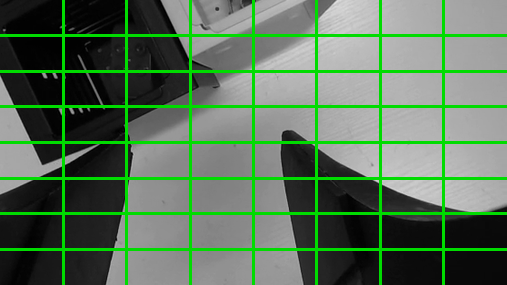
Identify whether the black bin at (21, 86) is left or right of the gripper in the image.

left

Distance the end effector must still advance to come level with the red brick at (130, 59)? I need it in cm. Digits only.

11.6

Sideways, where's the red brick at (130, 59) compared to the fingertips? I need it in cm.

left: 6.1

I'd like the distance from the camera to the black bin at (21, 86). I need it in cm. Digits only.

21.4

